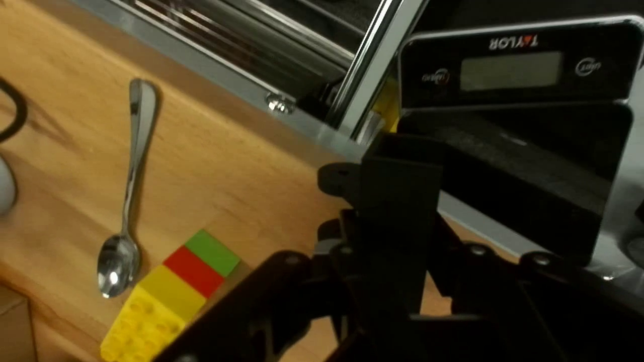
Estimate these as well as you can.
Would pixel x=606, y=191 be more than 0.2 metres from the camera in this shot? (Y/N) Y
